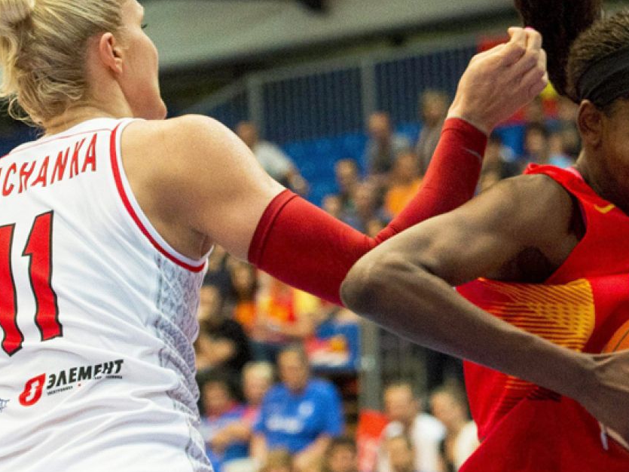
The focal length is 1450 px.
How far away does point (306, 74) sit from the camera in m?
13.8

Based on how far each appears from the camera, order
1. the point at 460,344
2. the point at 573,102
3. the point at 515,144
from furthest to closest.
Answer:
the point at 515,144 → the point at 573,102 → the point at 460,344

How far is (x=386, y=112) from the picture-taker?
510 inches

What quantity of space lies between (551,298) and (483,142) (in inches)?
11.6

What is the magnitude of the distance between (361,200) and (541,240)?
27.9 feet

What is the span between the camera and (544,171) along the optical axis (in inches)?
98.1

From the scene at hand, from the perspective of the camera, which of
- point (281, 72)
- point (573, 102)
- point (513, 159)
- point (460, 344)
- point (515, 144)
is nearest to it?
point (460, 344)

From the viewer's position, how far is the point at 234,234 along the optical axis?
2.36 metres

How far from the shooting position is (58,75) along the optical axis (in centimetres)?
256

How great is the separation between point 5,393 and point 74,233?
28cm

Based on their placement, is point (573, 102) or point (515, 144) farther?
point (515, 144)

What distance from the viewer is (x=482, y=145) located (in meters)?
2.50

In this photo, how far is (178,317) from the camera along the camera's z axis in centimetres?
241

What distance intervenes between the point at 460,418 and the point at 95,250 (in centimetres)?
633

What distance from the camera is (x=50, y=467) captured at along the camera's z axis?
2.27m

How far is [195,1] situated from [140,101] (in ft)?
45.9

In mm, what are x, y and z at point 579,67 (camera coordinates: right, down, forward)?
(474, -301, 2570)

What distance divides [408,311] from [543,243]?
0.32 meters

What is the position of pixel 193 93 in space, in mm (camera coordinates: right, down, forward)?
(-1422, -1667, 17050)

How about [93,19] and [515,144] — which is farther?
[515,144]

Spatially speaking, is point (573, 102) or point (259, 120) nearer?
point (573, 102)

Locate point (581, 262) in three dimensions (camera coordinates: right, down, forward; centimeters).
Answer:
(46, 5, 245)

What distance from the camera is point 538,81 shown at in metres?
2.48
